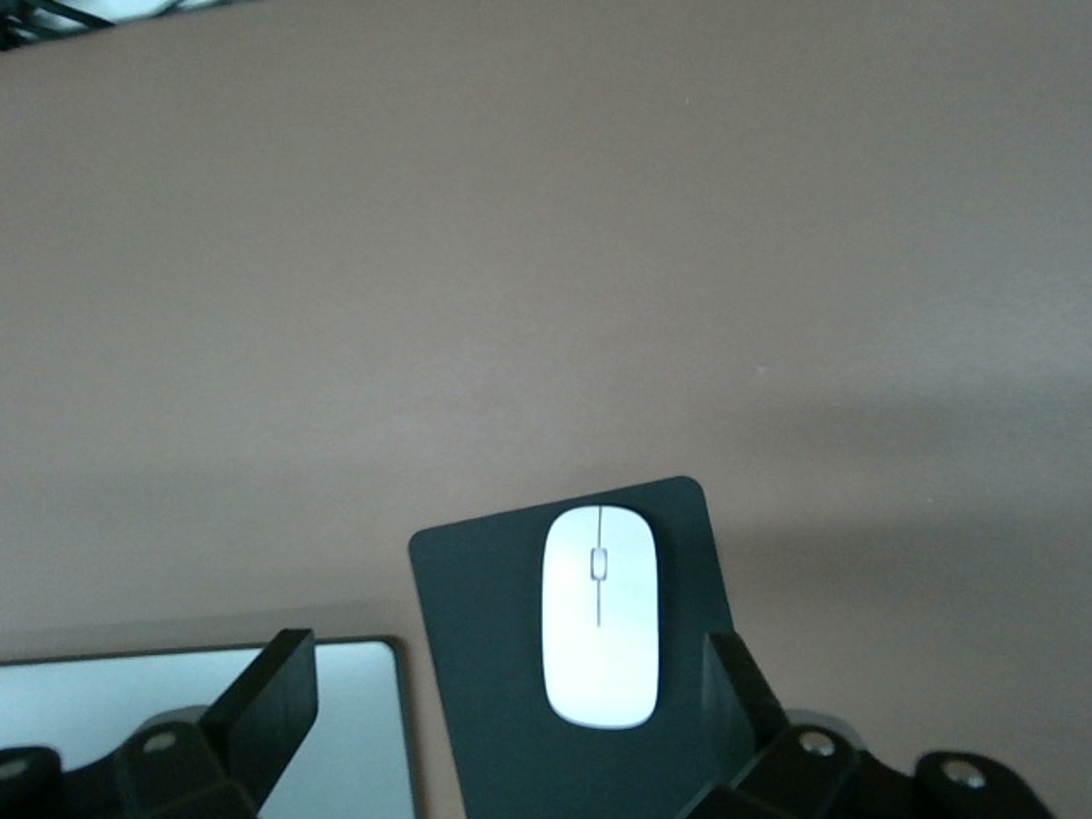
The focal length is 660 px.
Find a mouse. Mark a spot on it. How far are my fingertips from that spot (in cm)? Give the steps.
Where the fingertips would meet: pixel (509, 666), depth: about 16.4 cm
Mouse: pixel (601, 584), depth: about 32.4 cm
Forward = object depth - fingertip depth = 32.4 - 16.4 = 16.0 cm
Right of the fingertips: about 3.5 cm
Down from the fingertips: about 2.0 cm
Distance = sqrt(forward^2 + right^2 + down^2) = sqrt(16.0^2 + 3.5^2 + 2.0^2) = 16.5 cm
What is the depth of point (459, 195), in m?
0.365
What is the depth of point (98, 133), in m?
0.405
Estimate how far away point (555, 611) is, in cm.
32.9
